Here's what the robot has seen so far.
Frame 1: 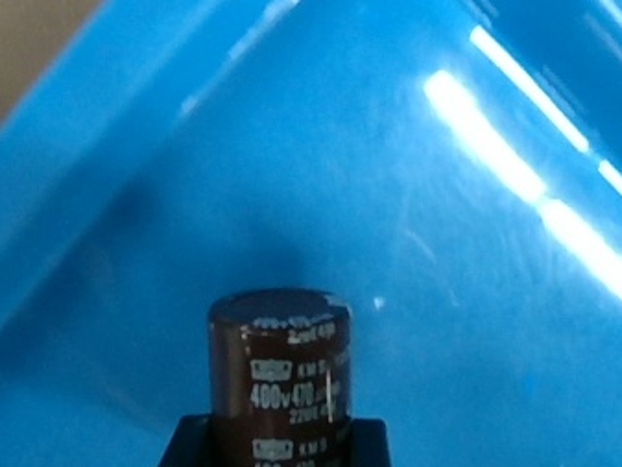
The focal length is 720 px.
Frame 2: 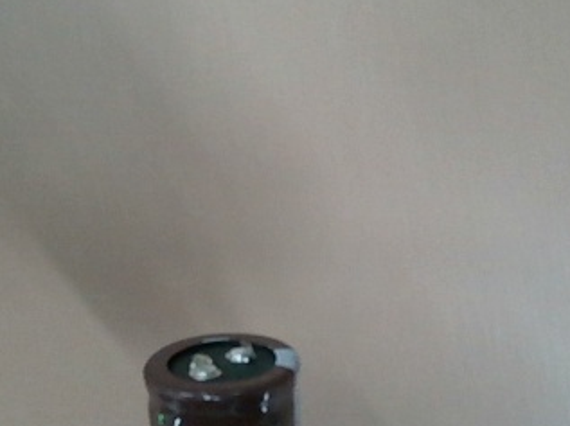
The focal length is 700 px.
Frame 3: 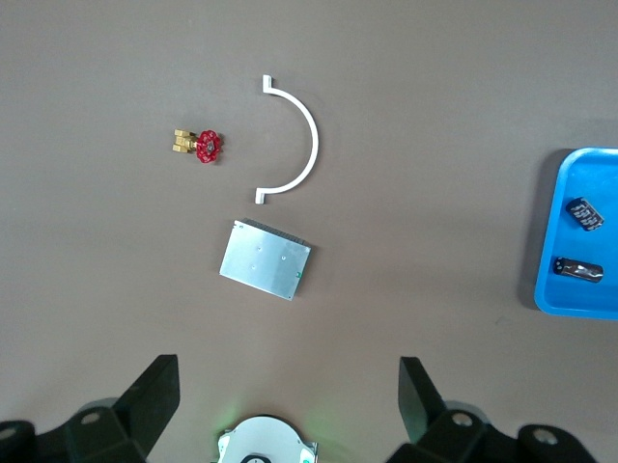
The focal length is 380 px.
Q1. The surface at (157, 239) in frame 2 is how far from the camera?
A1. 0.218m

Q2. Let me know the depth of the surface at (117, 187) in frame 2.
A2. 0.216m

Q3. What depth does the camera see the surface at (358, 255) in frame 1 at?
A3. 0.164m

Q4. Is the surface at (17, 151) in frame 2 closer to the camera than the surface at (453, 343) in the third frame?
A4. yes

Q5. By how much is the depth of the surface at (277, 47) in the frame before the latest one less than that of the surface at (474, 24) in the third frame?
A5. 0.336m

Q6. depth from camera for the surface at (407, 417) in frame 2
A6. 0.224m

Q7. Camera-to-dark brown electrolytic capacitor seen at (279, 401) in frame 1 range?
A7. 0.132m

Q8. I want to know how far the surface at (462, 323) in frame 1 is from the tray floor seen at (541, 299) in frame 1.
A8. 0.020m

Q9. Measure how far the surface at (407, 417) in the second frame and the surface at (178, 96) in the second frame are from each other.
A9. 0.125m

